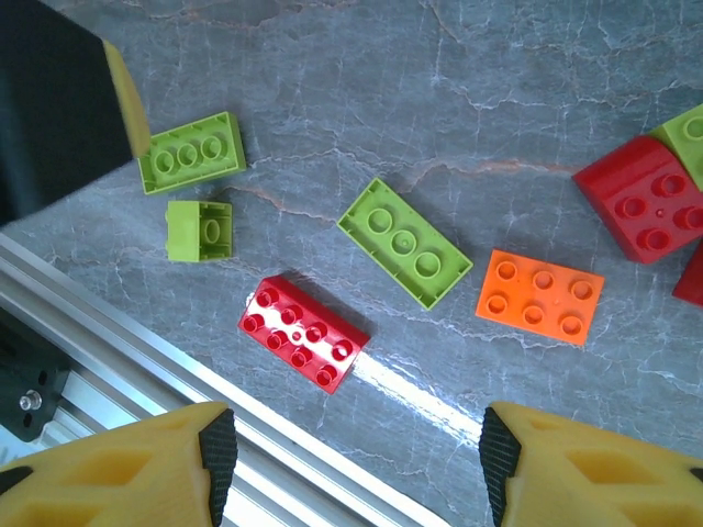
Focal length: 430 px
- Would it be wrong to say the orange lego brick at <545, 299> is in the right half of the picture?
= no
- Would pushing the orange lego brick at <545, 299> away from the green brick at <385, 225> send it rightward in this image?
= yes
